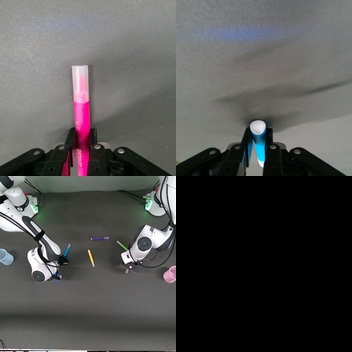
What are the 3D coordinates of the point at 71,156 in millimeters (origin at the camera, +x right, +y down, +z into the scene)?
(-15, 63, 130)

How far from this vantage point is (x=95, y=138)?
13.7 cm

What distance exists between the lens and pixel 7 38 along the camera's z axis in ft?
0.450

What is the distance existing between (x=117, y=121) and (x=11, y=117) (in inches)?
4.57

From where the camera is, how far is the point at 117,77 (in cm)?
14.5

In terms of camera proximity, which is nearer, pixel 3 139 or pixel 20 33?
pixel 20 33

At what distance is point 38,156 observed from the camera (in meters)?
0.108

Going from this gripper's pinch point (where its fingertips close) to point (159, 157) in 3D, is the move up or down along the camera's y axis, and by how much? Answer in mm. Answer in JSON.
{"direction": "down", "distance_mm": 19}

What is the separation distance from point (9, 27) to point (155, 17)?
5.42 inches

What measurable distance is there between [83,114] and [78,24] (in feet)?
0.283

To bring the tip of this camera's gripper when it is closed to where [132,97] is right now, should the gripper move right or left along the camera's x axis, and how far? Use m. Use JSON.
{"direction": "right", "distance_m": 0.052}

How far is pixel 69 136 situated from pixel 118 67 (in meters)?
0.085

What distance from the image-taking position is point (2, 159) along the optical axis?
16.7 centimetres

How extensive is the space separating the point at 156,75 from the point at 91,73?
67mm

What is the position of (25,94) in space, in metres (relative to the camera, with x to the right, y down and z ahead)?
(-0.065, 0.006, 0.149)

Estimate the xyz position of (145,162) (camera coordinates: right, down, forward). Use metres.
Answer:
(0.039, 0.051, 0.094)

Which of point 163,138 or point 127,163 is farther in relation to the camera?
point 163,138

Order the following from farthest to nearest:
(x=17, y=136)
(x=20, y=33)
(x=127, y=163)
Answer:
(x=17, y=136), (x=20, y=33), (x=127, y=163)

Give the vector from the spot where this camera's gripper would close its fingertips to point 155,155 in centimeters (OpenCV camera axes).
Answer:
(8.7, 1.7, 0.2)

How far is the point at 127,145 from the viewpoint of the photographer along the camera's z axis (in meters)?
0.163

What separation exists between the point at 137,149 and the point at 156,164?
0.110ft

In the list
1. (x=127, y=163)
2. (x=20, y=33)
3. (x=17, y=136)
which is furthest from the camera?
(x=17, y=136)

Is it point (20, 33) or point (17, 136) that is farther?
point (17, 136)

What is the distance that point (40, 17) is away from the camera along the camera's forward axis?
133mm

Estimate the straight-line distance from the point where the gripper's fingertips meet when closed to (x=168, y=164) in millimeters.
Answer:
109

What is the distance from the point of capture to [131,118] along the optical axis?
155 mm

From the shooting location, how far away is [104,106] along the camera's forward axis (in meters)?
0.152
